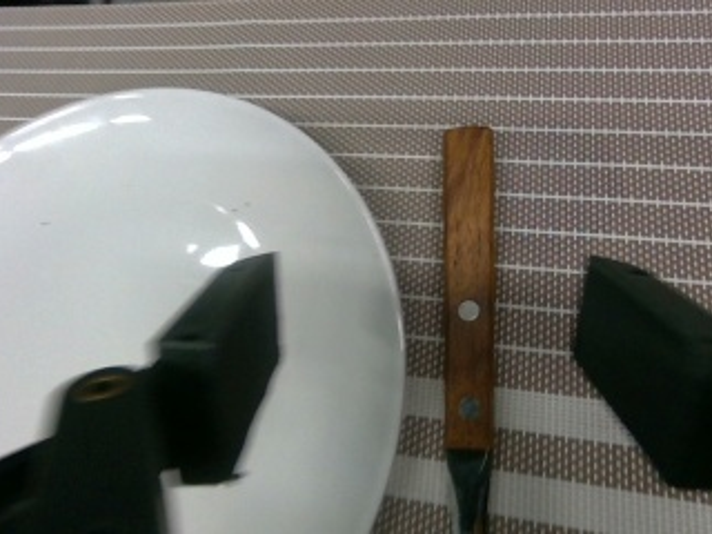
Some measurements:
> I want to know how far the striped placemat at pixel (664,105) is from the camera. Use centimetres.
16.1 cm.
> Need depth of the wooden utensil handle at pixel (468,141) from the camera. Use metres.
0.154 m.
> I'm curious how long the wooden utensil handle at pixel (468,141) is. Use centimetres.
9.7 cm.
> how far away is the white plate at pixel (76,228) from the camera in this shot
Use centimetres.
18.0 cm.
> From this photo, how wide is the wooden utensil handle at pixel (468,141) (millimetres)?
14 mm.
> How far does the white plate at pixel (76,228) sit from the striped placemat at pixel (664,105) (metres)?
0.213 m.
